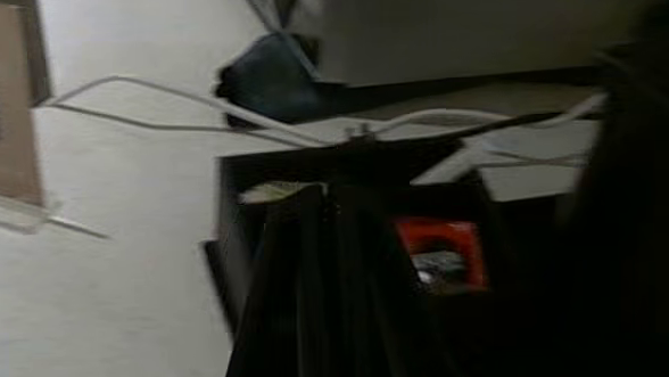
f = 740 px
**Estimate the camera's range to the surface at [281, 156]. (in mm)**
433 millimetres

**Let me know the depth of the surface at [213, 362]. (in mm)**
410 millimetres

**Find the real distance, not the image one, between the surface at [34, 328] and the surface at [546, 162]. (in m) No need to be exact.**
0.41 metres

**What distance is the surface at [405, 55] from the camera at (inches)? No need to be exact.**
25 inches

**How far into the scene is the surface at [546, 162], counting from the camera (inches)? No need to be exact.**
24 inches

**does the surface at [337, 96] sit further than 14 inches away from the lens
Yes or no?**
Yes

